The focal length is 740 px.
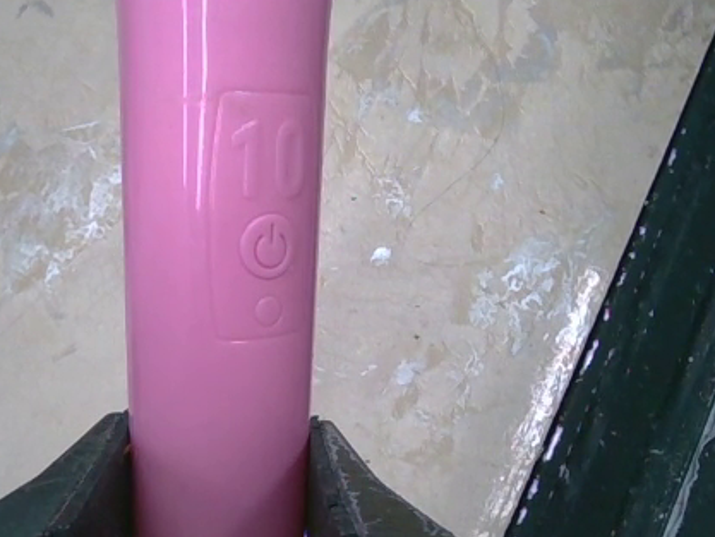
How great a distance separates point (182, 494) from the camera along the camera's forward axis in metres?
0.120

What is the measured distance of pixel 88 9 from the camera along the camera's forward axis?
391 millimetres

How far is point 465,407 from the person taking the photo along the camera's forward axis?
359 mm

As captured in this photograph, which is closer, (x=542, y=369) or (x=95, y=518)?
(x=95, y=518)

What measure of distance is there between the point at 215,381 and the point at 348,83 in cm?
30.2

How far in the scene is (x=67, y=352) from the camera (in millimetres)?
345

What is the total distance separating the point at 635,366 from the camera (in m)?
0.369

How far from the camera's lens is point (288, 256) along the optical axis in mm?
118

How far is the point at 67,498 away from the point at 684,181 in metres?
0.371

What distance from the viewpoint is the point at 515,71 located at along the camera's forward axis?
406 mm

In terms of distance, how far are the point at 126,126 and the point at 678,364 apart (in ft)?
1.066

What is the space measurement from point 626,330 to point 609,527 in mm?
93

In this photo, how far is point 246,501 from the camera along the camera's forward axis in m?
0.121

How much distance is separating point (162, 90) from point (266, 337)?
0.136 ft

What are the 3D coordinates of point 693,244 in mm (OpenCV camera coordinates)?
(163, -11, 387)

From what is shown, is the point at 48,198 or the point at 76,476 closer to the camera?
the point at 76,476

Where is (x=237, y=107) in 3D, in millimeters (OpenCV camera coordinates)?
(-18, -24, 109)

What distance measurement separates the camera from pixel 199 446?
0.118 m

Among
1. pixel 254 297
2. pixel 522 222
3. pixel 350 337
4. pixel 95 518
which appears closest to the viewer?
pixel 95 518

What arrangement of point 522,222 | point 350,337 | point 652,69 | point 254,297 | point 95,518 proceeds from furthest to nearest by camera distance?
1. point 652,69
2. point 522,222
3. point 350,337
4. point 254,297
5. point 95,518

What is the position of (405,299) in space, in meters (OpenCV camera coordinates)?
(0.022, 0.016, 0.369)

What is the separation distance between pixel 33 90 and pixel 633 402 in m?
0.341

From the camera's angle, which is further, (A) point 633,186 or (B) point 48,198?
(A) point 633,186
